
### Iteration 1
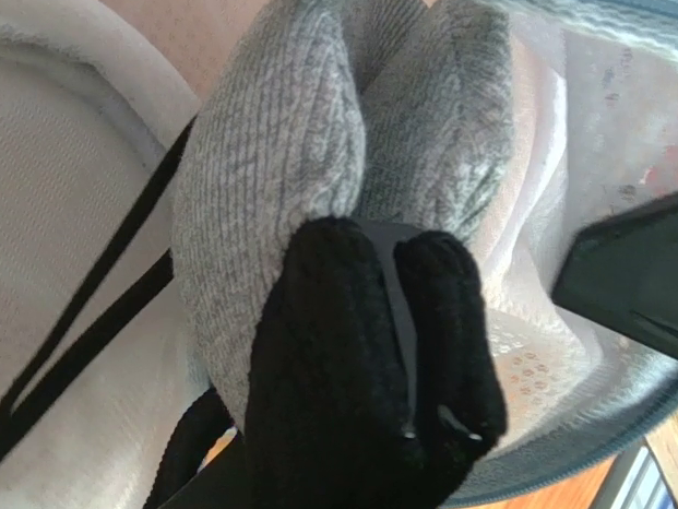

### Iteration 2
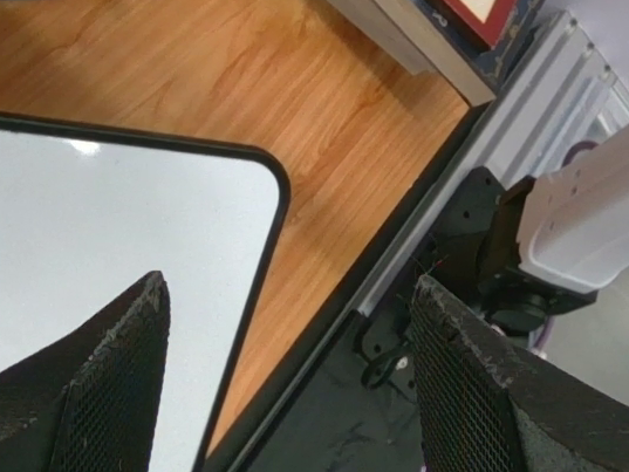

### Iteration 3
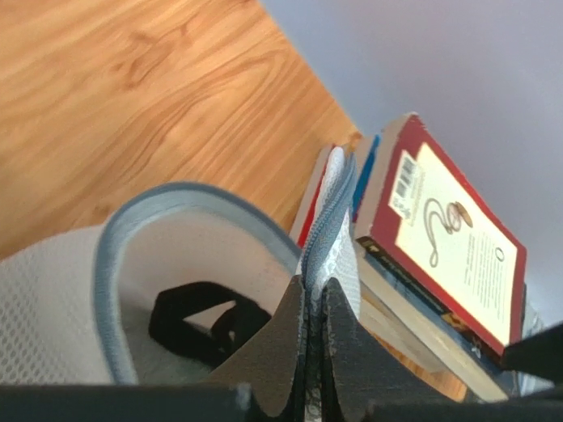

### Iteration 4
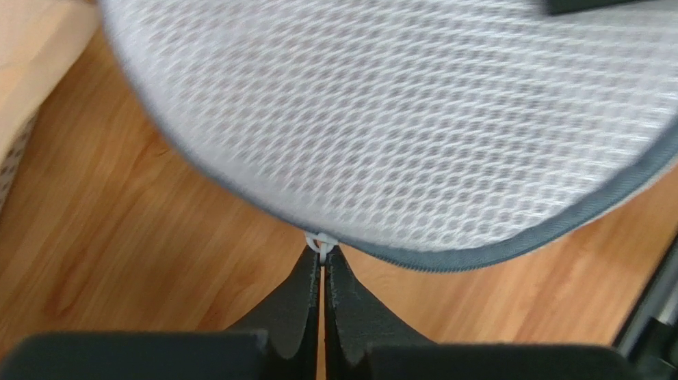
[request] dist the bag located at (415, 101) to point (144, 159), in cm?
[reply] 22.8 centimeters.
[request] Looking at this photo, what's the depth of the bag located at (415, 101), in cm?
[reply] 13.0 centimeters.
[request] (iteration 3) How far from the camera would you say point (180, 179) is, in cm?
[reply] 38.1 centimeters.
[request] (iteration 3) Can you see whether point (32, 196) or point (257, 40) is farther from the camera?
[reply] Point (257, 40).
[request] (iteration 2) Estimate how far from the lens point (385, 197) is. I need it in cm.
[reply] 59.5 centimeters.
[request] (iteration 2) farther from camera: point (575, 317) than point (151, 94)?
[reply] Yes.
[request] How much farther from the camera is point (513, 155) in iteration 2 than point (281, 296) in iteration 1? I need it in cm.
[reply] 59.2 centimeters.
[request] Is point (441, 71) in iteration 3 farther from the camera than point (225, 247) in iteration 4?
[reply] Yes.
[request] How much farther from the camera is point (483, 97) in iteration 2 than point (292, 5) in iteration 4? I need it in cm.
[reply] 43.2 centimeters.
